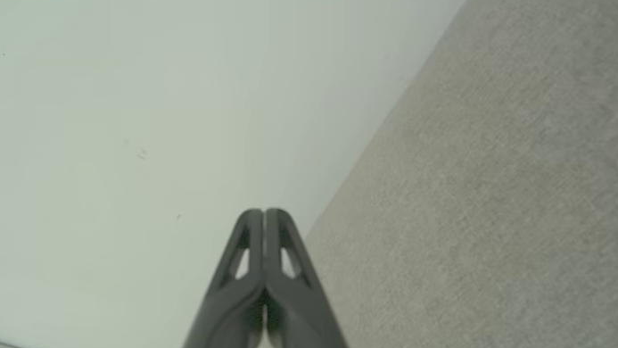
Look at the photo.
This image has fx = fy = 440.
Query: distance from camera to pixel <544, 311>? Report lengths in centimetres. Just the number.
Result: 19.5
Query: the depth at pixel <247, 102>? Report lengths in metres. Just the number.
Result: 0.642
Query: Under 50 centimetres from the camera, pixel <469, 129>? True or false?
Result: true
